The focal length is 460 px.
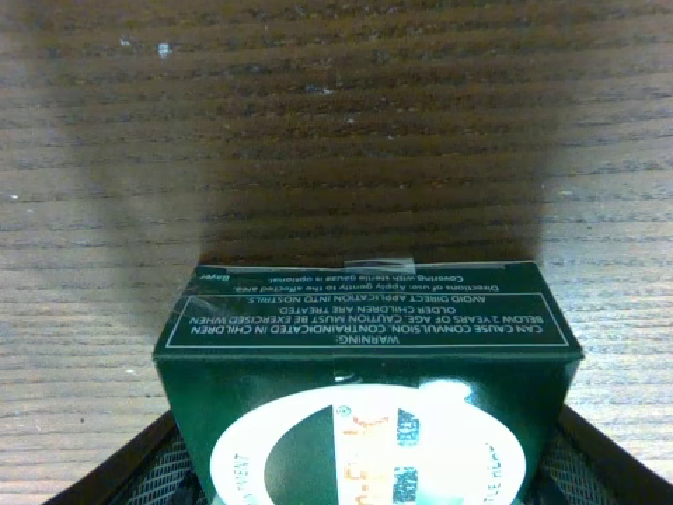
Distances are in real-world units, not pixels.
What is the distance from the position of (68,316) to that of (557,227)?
0.10 meters

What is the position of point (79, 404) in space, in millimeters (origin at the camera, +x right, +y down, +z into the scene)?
(-61, 36, 109)

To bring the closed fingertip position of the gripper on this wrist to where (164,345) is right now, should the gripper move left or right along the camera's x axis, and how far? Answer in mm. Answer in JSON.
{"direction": "left", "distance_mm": 28}

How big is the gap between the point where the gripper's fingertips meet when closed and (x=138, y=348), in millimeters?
47

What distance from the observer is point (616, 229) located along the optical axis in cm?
7.7

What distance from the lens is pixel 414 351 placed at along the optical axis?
0.06m

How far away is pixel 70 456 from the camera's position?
0.12 meters

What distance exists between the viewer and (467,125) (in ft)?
0.22

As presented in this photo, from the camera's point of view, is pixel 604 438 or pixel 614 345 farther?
pixel 614 345

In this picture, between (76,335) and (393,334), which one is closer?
(393,334)

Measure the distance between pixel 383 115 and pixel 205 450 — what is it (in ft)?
0.20

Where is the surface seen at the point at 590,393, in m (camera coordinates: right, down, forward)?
(0.060, 0.033, 0.104)

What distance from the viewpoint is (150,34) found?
0.202ft

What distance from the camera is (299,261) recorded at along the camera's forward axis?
83 millimetres

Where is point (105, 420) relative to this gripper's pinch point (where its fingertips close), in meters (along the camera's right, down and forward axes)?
(-0.059, 0.007, 0.018)

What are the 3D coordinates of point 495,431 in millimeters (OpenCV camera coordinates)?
(25, 28, 69)

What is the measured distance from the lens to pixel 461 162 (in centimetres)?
7.1

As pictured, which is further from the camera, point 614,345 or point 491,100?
point 614,345

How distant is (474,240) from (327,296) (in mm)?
28

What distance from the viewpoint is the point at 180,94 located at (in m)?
0.07

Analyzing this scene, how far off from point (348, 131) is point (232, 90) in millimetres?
18

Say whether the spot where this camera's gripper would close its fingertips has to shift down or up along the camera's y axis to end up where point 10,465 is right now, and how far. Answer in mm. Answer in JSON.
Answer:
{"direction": "down", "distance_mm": 23}

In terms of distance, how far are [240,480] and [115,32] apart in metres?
0.07

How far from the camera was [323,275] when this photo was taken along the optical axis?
0.08m

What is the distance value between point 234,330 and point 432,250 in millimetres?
37
